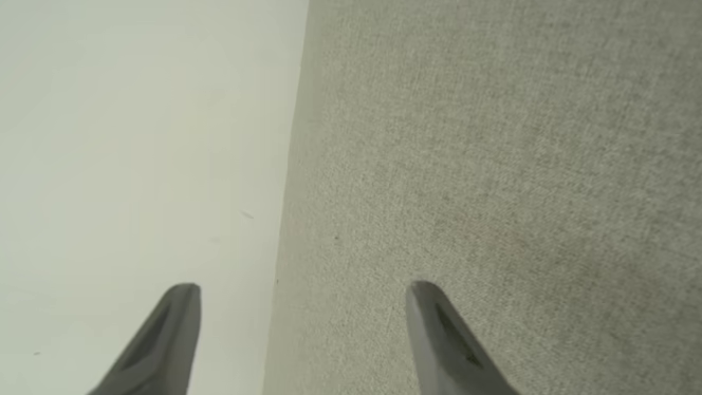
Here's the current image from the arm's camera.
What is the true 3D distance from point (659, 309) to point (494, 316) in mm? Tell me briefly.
A straight line from point (659, 309) to point (494, 316) would be 50 mm long.
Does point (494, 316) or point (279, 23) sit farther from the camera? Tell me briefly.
Of point (494, 316) and point (279, 23), the one with the larger depth is point (279, 23).
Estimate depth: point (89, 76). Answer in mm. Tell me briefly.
Seen from the camera, point (89, 76) lies at a depth of 492 mm.
